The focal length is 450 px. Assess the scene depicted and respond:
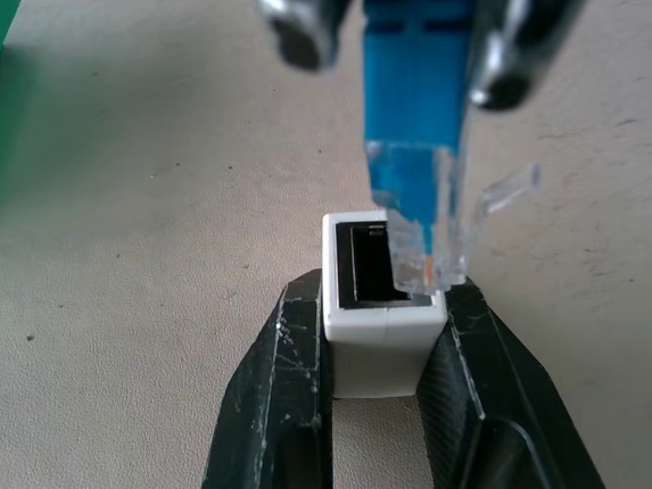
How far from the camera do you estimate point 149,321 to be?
0.325ft

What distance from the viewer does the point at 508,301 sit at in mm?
95

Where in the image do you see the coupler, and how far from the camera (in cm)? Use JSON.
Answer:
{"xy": [382, 301], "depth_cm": 7.1}

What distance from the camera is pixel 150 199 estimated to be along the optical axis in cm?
11.8

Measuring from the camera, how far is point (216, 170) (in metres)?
0.122

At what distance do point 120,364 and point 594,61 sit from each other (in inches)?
6.18

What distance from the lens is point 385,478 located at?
77 millimetres

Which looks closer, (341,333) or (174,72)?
(341,333)

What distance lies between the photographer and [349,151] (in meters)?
0.123

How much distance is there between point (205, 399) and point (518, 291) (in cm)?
7.0

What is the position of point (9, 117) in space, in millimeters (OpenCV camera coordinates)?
(-99, -40, 140)

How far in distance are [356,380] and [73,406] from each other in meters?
0.059

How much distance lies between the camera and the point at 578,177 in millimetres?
115

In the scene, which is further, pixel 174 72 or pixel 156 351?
pixel 174 72

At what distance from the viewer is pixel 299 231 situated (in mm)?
110

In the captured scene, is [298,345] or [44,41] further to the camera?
[44,41]

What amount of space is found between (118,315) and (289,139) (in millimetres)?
64

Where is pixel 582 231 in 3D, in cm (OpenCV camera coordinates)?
(6.1, -0.3, 10.6)
